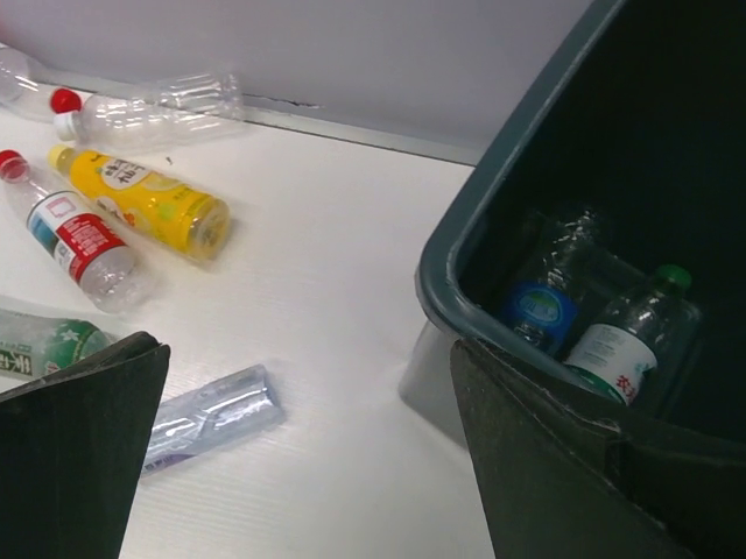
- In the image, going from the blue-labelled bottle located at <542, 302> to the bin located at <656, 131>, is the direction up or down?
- up
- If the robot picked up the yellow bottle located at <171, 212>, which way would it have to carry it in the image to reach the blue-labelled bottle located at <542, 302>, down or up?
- down
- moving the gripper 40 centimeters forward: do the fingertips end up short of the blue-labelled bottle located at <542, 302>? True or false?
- false
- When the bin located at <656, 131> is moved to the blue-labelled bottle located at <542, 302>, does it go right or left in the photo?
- left
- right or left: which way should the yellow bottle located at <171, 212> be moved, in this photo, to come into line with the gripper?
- right
